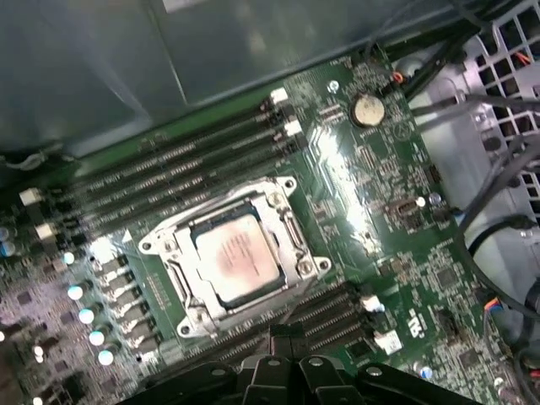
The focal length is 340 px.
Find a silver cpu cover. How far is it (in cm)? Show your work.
Position in the image: (234, 255)
Opposite edges: (174, 285), (299, 228)
Size in the image = √((299 - 174)² + (285 - 228)²) = 137 px
True size ≈ 8.3 cm
Depth = focal length · true size / size in the image = 340 · 8.3 / 137 = 20.6 cm
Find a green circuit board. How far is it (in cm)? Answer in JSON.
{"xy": [359, 175], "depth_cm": 21.7}
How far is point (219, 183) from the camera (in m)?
0.20
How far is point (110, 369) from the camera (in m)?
0.20
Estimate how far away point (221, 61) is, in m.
0.16
